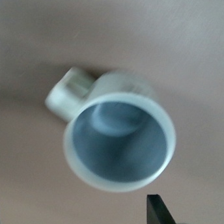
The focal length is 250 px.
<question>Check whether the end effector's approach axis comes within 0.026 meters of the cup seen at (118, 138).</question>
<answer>No.</answer>
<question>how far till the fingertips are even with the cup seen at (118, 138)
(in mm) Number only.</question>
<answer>113</answer>
